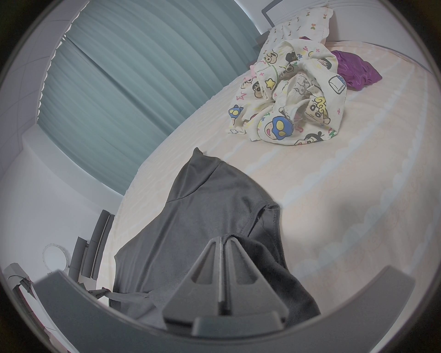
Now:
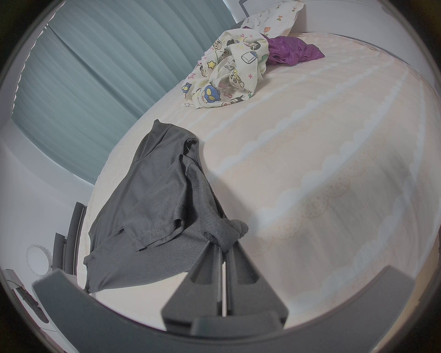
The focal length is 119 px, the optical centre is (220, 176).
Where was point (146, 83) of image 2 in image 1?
[175, 99]
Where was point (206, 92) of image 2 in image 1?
[276, 125]
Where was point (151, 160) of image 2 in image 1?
[196, 209]
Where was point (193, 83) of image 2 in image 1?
[245, 107]
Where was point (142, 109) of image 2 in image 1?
[171, 124]
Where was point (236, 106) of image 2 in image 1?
[317, 150]
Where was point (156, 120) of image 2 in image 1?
[197, 150]
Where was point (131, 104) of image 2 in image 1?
[160, 120]
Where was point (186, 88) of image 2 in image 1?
[236, 112]
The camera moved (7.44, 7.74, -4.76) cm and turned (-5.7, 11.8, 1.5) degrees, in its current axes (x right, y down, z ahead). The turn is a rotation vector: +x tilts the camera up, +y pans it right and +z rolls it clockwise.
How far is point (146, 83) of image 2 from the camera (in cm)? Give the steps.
In image 1: (175, 99)
Lens distortion: too large to triangulate
Depth ≈ 98.3 cm
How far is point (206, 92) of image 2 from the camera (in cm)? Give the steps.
In image 1: (276, 125)
Lens distortion: too large to triangulate
Depth ≈ 20.9 cm
